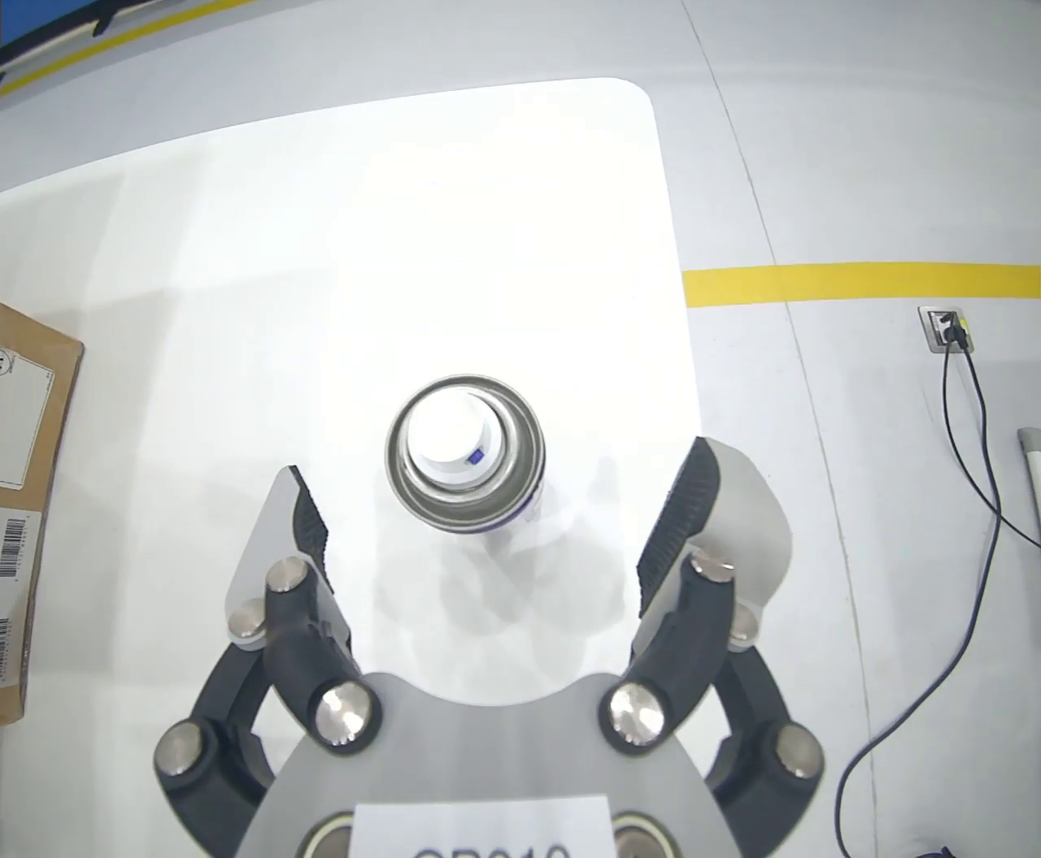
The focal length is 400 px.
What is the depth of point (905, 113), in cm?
98.4
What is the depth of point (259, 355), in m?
0.223
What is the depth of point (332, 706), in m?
0.053
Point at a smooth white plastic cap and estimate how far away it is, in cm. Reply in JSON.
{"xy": [453, 439], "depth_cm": 8.5}
